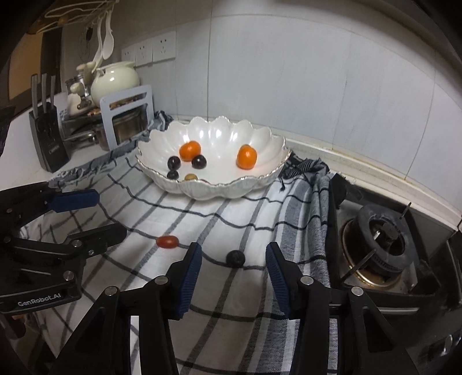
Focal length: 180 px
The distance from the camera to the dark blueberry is 19.8 cm.
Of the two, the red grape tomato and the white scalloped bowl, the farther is the white scalloped bowl.
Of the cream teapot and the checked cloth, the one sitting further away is the cream teapot.
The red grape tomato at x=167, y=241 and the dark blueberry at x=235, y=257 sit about 8.7 cm from each other.
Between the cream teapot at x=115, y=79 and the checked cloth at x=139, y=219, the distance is 39.8 cm.
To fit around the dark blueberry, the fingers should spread 2.3 cm.
